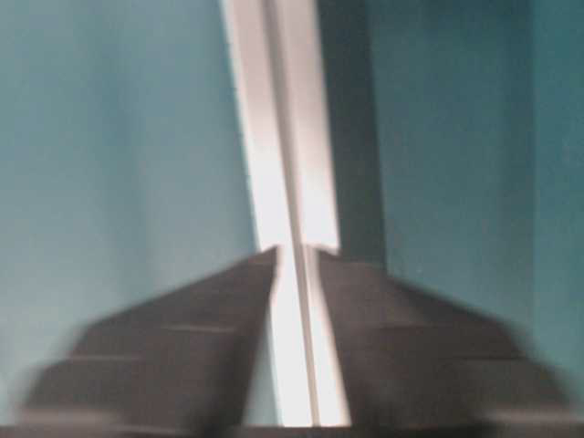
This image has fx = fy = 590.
Estimate, in the real 3D scene, the distance from pixel <28, 94> to pixel <359, 176>.
(a) 70 millimetres (b) 312 millimetres (c) 658 millimetres (d) 148 millimetres
(d) 148 millimetres
Distance of pixel <359, 176> from the lens?
(a) 777 millimetres (b) 255 millimetres (c) 445 millimetres
(b) 255 millimetres
In this picture, how far from the camera is pixel <537, 78>?
(a) 234 millimetres (b) 455 millimetres (c) 882 millimetres
(a) 234 millimetres
Does pixel <135, 197> fall at a range of less than 540 millimetres from the camera?
(a) Yes (b) No
(a) Yes
Work out how far pixel <28, 94> is from the camera's viewpoint.
(a) 258 millimetres (b) 552 millimetres
(a) 258 millimetres
How far does the camera sit from pixel <219, 254>?
(a) 278 millimetres (b) 158 millimetres
(a) 278 millimetres
